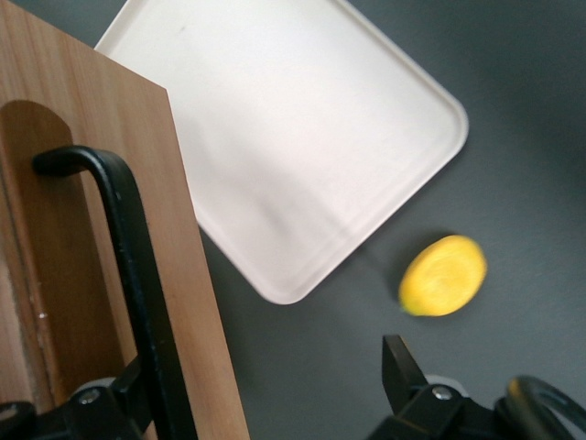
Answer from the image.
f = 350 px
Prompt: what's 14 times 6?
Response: 84

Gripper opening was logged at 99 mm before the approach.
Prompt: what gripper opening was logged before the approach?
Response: 99 mm

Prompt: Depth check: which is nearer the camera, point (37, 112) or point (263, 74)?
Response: point (37, 112)

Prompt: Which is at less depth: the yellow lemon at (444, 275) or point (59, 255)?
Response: point (59, 255)

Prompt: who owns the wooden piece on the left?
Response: I can't tell who owns it from a photo.

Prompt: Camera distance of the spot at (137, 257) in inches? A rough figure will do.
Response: 5 inches

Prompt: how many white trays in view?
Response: There is one white tray.

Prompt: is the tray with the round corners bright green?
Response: No, the tray is white, not green.

